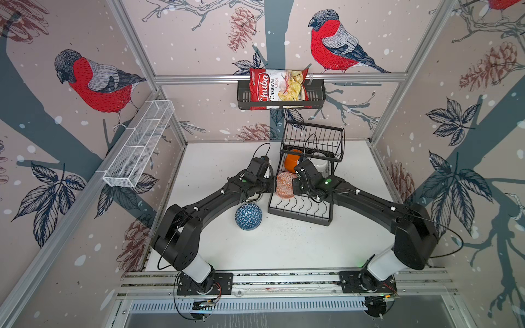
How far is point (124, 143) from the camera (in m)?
0.73
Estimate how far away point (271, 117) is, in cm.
116.1
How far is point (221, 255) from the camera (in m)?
0.82
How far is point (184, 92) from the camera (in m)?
1.02
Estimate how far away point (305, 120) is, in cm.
118.2
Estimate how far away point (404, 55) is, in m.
0.89
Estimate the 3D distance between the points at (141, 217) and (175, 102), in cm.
59.7
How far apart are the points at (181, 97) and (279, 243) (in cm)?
87.6
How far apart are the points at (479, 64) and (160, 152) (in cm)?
131.1
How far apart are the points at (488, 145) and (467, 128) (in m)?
0.09
